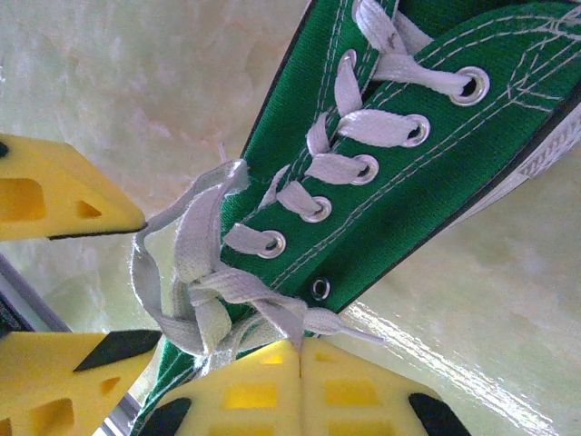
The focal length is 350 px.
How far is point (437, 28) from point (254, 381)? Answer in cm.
Roughly 9.3 cm.
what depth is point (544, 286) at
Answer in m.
Roughly 0.116 m.
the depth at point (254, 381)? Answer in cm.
Roughly 7.0 cm.
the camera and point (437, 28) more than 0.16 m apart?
No.
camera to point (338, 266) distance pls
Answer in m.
Roughly 0.119 m.
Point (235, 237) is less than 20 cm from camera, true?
Yes.
